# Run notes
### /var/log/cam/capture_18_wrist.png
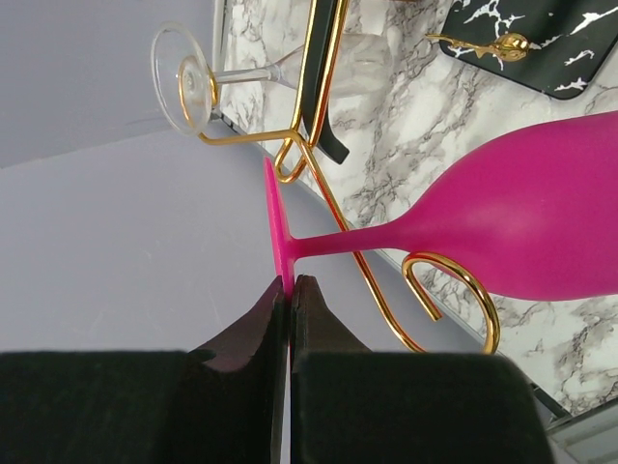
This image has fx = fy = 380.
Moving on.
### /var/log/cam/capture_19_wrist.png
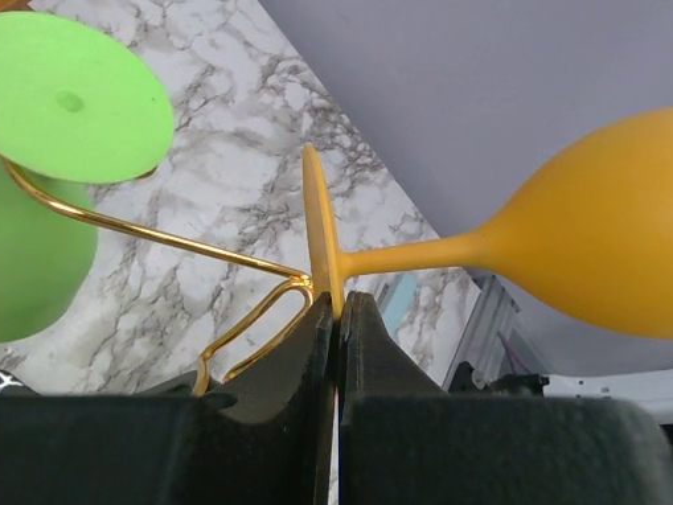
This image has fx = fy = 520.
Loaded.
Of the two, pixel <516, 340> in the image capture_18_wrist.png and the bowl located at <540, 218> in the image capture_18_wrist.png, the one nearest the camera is the bowl located at <540, 218> in the image capture_18_wrist.png.
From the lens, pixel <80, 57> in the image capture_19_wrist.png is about 20.4 cm away.
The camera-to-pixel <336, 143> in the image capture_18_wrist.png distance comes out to 21.2 cm.
